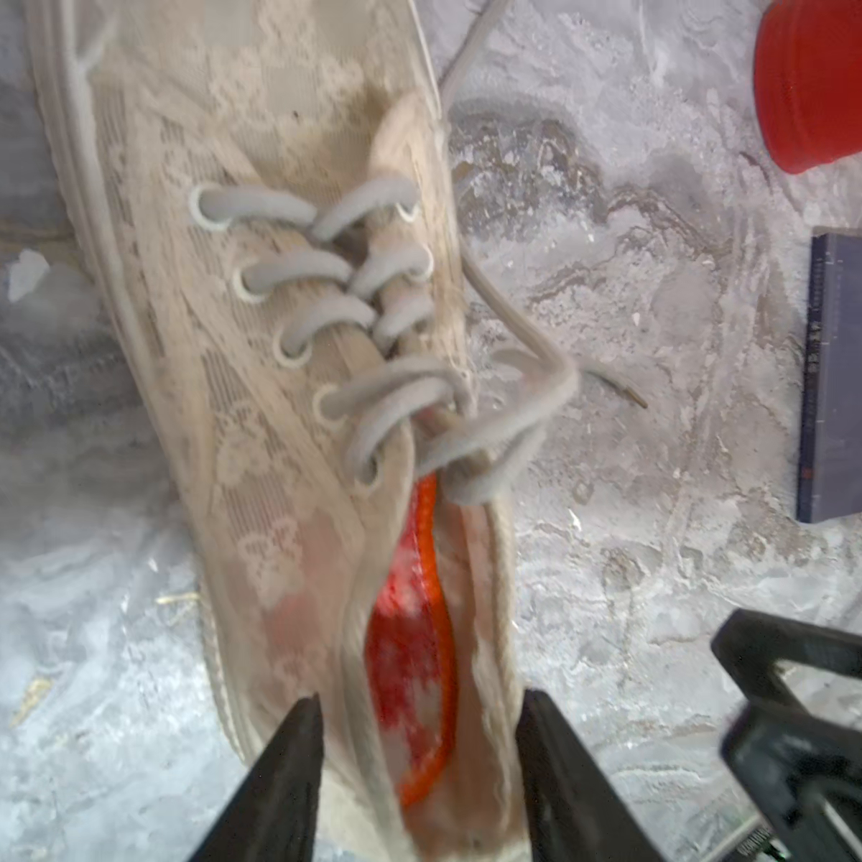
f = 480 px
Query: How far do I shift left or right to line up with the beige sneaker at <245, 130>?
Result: Left by 3.9 cm.
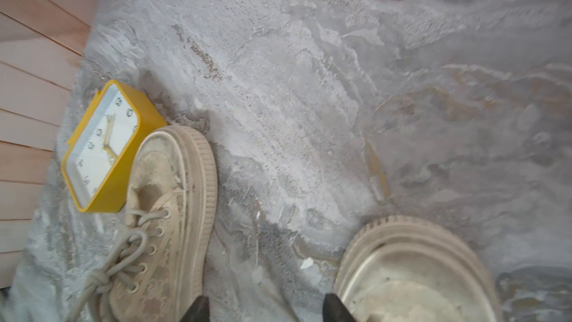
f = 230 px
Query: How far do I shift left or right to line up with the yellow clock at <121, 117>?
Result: Left by 18.3 cm.
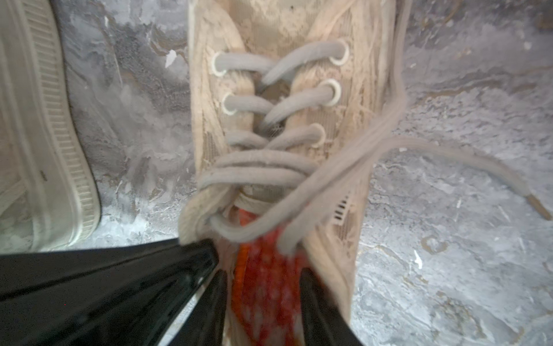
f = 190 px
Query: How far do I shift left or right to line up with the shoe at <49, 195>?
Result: Left by 17.4 cm.
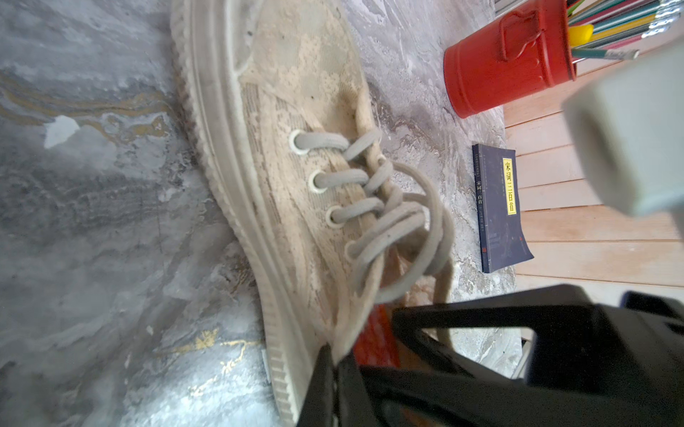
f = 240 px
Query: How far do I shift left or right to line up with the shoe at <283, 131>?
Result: Left by 2.2 cm.
